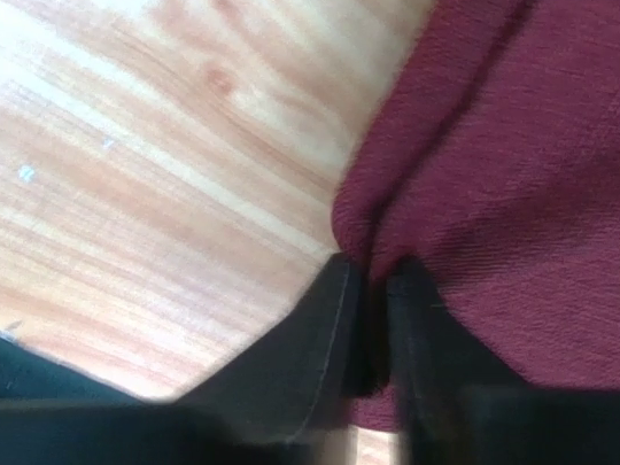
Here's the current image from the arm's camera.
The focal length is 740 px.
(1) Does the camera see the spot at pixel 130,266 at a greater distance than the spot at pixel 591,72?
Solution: Yes
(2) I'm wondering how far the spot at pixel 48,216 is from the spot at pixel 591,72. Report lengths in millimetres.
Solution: The real-world distance between the spot at pixel 591,72 and the spot at pixel 48,216 is approximately 103 mm.
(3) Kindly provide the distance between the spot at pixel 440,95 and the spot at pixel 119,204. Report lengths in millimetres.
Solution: From the spot at pixel 440,95 to the spot at pixel 119,204 it is 62 mm.
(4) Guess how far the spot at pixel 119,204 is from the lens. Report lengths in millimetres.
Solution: The photo places the spot at pixel 119,204 at a depth of 141 mm.
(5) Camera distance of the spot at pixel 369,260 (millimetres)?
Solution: The photo places the spot at pixel 369,260 at a depth of 142 mm.
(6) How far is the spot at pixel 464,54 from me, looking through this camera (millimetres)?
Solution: The spot at pixel 464,54 sits 124 mm from the camera.
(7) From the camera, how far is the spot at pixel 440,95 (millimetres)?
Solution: The spot at pixel 440,95 appears at a camera distance of 128 mm.
